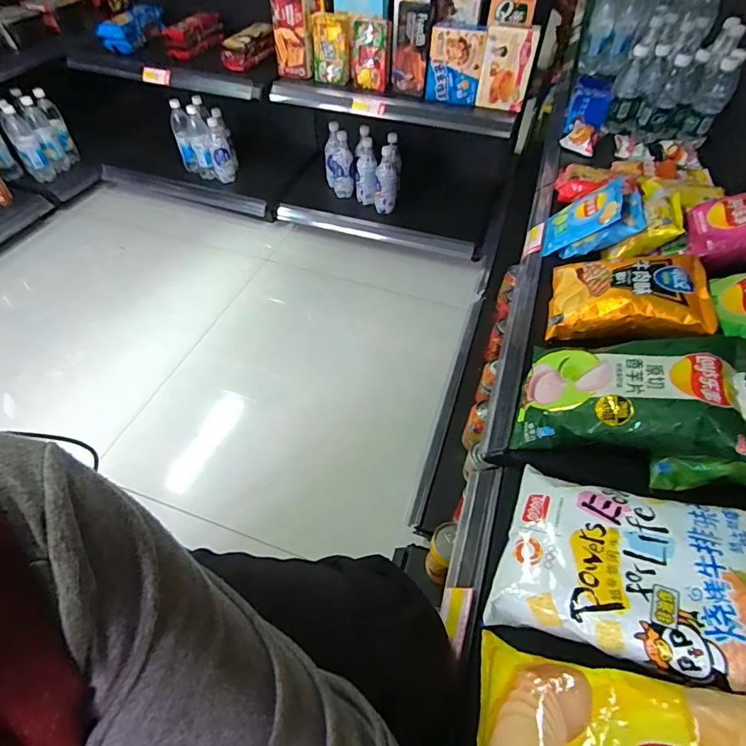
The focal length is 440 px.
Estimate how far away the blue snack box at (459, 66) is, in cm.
115.6
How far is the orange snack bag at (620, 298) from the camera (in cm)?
62.0
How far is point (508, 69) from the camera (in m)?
1.099
